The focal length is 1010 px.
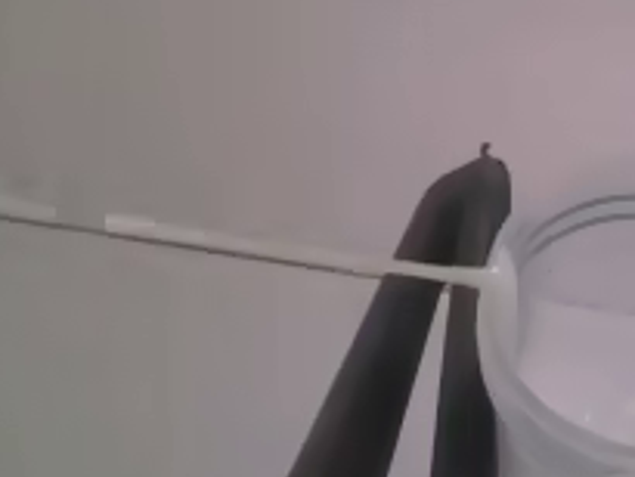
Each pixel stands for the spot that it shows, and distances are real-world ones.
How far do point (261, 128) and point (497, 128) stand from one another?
26.3 cm

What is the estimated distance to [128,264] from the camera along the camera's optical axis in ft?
3.636

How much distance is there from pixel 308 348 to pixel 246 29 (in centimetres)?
36.6

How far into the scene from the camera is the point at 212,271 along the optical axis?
1.110 meters

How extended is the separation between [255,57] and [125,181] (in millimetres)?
195

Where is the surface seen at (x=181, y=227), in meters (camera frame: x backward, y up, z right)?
(-1.130, 0.011, -0.137)

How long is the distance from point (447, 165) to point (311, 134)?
0.155 meters

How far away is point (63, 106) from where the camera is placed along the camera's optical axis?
3.796 feet

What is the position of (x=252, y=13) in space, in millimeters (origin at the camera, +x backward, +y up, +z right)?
(-1172, 251, -66)

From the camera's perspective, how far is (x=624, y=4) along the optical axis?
1.169 m

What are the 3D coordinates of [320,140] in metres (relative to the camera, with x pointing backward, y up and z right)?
(-1.149, 0.108, 0.009)

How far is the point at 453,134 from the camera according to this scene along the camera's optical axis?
115.0 cm

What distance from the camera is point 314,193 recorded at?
113.7 centimetres

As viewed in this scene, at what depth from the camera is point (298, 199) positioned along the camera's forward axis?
1137 millimetres

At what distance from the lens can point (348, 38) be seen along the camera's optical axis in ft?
3.827

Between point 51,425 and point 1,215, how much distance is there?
0.232 metres

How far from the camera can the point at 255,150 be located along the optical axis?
114.7cm
